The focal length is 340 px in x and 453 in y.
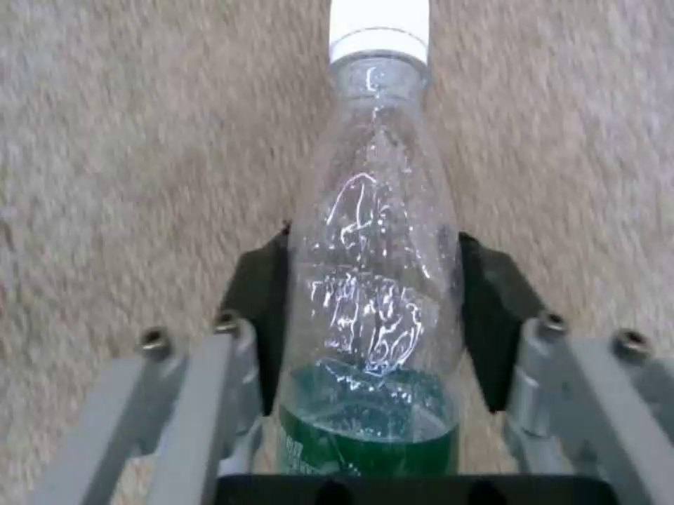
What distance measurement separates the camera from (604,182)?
15.0 cm

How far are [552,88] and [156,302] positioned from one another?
0.18 meters

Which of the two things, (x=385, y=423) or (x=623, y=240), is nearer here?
(x=385, y=423)

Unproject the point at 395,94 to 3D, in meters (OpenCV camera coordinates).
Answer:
(0.019, -0.040, 0.114)

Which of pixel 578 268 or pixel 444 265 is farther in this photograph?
pixel 578 268

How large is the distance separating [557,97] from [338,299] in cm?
12.0

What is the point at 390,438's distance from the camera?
3.54 inches

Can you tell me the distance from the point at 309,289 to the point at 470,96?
0.09 m

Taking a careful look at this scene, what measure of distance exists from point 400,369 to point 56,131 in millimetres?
147

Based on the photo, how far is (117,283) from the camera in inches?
5.51

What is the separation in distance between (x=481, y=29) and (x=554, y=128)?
0.147ft

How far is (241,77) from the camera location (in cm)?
13.9

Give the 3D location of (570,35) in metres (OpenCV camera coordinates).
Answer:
(0.098, -0.070, 0.144)

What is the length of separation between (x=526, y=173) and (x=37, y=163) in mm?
200

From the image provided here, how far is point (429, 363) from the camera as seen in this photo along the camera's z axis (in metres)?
0.10

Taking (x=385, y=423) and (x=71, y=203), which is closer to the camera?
(x=385, y=423)

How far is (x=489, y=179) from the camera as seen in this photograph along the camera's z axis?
14.5cm

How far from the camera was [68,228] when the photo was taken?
0.14 meters

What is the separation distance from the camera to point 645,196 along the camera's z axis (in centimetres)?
15.1

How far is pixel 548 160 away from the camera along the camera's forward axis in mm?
147

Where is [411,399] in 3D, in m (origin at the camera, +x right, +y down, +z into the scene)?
(0.020, 0.030, 0.095)
